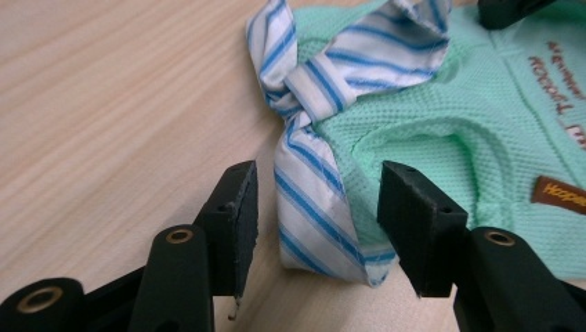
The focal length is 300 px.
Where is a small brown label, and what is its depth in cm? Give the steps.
Location: (554, 192)
Edges: (558, 205), (564, 182)
Apparent span = sqrt((564 - 558)^2 + (205 - 182)^2) = 24 px
Real span: about 1.1 cm
Depth = focal length * real span / apparent span = 300 * 1.1 / 24 = 13.8 cm
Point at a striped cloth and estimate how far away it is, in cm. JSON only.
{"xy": [383, 54], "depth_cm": 13.1}
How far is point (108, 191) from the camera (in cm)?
12.1
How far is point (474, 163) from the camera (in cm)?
14.0
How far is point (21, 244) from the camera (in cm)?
10.9
